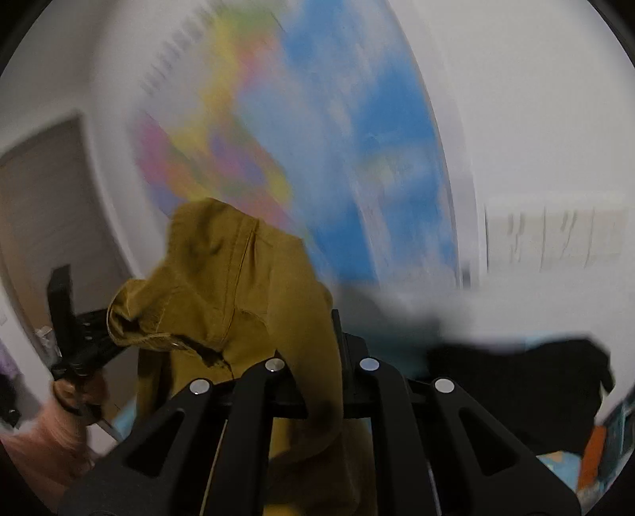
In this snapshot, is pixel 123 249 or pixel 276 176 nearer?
pixel 276 176

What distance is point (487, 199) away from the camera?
10.53 inches

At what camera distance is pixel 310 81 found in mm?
307

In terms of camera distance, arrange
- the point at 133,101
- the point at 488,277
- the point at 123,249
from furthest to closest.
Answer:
1. the point at 123,249
2. the point at 133,101
3. the point at 488,277

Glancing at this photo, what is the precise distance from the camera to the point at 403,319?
0.432m

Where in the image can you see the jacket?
(238, 286)

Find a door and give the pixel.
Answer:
[48,218]

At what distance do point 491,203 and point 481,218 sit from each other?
0.086ft

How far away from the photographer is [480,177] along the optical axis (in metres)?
0.260

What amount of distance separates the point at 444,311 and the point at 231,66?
61.2 centimetres

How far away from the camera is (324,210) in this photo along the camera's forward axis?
16.23 inches

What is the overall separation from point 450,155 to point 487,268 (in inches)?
6.96

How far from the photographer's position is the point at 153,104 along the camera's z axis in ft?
1.681

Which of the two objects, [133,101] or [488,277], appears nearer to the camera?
[488,277]

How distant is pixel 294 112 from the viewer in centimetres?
34.9

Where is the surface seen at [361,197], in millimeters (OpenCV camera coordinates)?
(71, -95, 368)

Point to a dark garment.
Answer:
(536, 381)

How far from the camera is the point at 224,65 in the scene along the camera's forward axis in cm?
35.3

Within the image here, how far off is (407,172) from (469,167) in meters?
0.091

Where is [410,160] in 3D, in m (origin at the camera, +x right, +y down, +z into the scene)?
(0.131, -0.137, 0.302)
